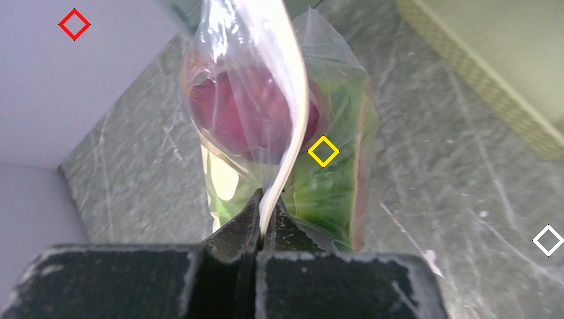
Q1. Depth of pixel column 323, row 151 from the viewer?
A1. approx. 0.164 m

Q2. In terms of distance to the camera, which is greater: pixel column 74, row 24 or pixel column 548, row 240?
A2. pixel column 74, row 24

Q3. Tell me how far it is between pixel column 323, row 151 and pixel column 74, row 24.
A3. approx. 0.515 m

